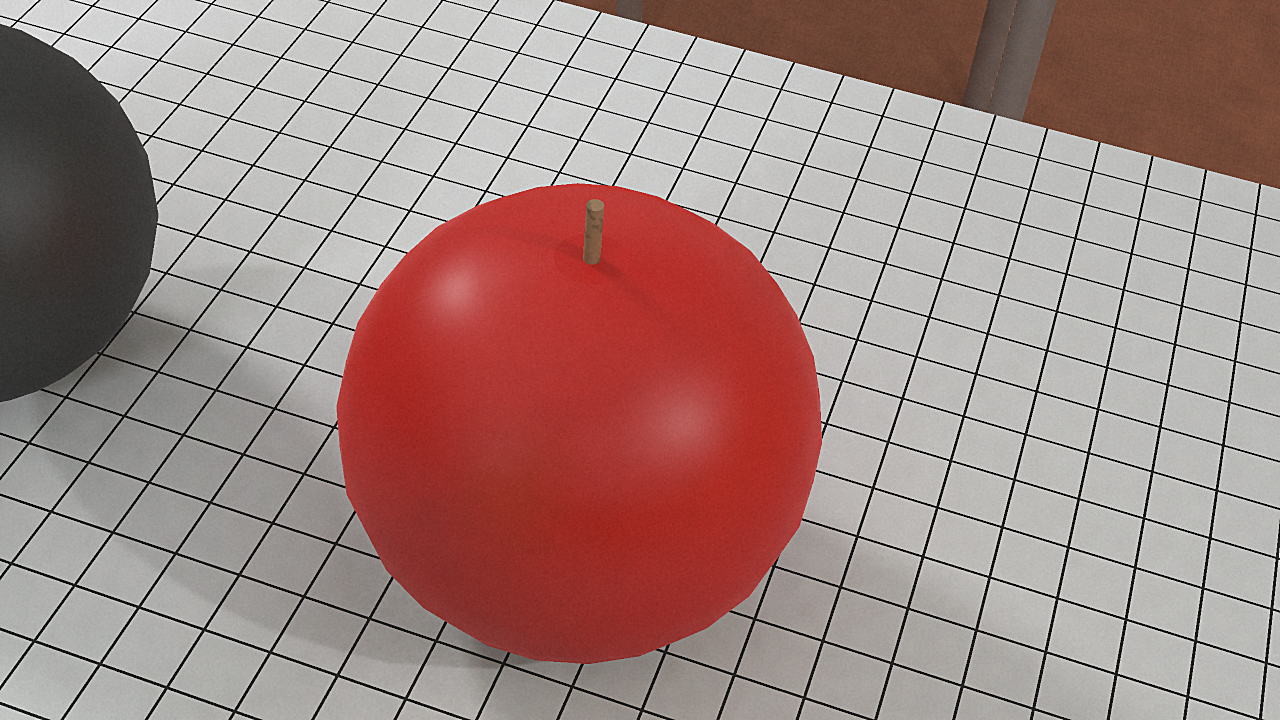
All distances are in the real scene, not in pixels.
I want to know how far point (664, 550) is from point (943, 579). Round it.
approximately 8 cm
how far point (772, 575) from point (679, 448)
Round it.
approximately 7 cm
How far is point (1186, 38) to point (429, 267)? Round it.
approximately 185 cm
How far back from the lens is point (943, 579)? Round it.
approximately 30 cm
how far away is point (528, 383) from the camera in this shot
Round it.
approximately 24 cm
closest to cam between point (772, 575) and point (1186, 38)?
point (772, 575)
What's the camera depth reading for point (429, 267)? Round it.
approximately 25 cm
